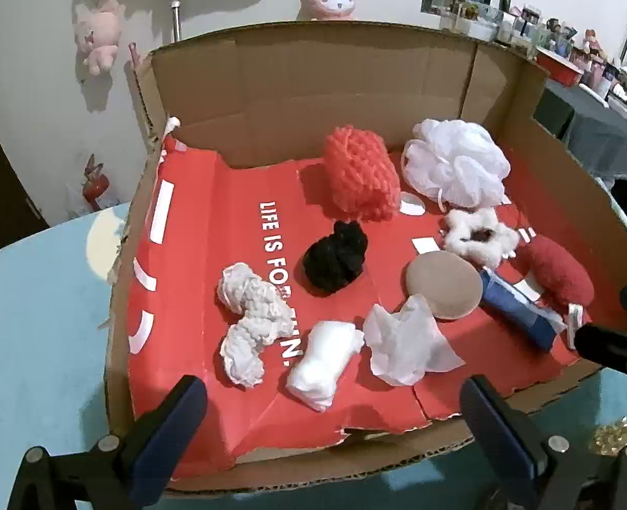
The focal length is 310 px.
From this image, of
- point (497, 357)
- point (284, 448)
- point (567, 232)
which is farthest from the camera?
point (567, 232)

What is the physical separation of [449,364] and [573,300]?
124mm

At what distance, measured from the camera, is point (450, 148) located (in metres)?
0.23

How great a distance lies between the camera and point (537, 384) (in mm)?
146

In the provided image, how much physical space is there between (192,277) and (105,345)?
0.09m

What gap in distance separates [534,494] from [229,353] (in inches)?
5.37

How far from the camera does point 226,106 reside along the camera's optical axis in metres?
0.24

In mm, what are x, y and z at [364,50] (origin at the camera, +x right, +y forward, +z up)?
(39, 218, 171)

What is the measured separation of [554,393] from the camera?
120 millimetres

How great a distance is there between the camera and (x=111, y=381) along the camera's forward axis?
0.10 m

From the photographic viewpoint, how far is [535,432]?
5.7cm

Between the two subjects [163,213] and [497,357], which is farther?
[163,213]

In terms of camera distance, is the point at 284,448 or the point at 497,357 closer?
the point at 284,448

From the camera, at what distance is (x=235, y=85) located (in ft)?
0.74

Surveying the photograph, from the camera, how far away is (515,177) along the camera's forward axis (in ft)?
0.91

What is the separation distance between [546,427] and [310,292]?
0.616 ft

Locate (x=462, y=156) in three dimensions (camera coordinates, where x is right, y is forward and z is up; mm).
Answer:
(119, 226, 83)

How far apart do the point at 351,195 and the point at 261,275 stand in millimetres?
86

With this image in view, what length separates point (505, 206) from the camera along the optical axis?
0.27m

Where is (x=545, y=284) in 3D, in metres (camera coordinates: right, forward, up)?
(0.181, 0.196, -0.019)

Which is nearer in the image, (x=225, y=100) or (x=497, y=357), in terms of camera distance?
(x=497, y=357)

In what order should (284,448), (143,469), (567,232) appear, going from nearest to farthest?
(143,469) < (284,448) < (567,232)

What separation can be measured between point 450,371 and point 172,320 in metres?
0.17
